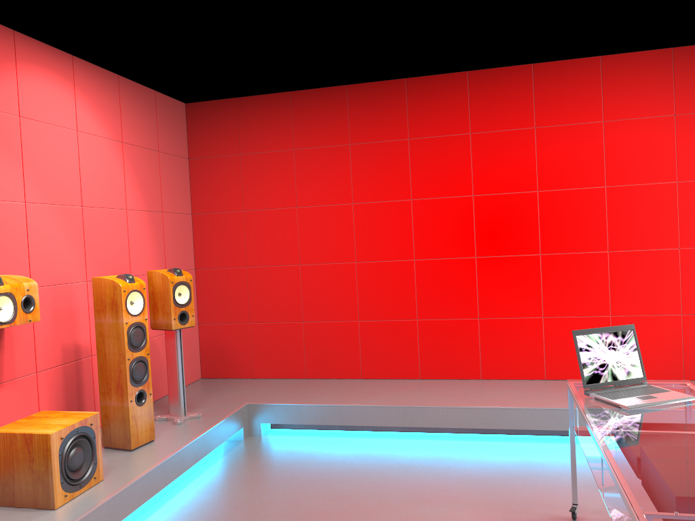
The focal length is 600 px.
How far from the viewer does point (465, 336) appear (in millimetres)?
4923

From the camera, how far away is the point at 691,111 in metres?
4.47

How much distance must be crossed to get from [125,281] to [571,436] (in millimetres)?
2621

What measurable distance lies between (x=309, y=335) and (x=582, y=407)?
3.03 meters

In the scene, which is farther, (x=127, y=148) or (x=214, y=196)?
(x=214, y=196)

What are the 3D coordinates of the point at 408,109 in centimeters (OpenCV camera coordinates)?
(50, -124, 496)

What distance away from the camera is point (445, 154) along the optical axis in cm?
490

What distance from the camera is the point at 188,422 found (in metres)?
4.12

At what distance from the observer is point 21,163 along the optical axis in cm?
349

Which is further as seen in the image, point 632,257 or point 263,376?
point 263,376

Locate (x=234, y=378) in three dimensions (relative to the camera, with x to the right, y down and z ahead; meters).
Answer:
(-1.02, 1.06, 5.42)

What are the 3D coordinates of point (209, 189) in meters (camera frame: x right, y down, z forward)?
(-1.24, -0.64, 5.40)

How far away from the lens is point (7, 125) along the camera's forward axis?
134 inches

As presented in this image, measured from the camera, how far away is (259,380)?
5.28 meters

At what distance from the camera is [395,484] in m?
3.51

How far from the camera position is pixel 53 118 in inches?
148

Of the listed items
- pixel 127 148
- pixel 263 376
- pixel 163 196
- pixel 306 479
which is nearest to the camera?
pixel 306 479

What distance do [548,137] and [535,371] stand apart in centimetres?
185

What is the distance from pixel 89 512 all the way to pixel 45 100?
2.43 metres

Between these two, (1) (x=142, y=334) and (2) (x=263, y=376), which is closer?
(1) (x=142, y=334)

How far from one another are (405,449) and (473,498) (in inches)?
34.0

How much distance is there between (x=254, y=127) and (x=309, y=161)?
59 cm

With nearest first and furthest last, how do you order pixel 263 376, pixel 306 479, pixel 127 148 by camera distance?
1. pixel 306 479
2. pixel 127 148
3. pixel 263 376
